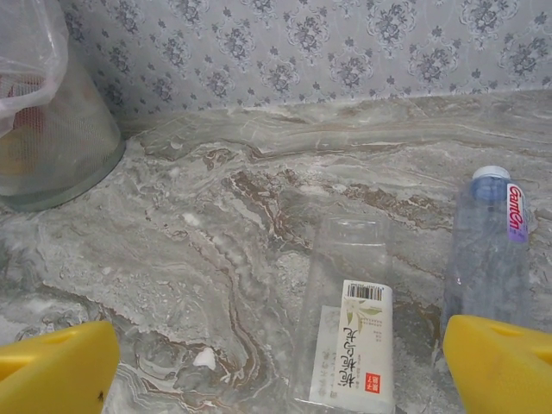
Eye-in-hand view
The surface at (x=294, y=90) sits 564 mm from the camera.
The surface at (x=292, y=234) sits 371 mm from the camera.
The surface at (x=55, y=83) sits 406 mm from the camera.
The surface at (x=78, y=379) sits 78 mm from the camera.
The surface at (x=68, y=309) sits 369 mm from the camera.
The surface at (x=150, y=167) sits 522 mm from the camera.
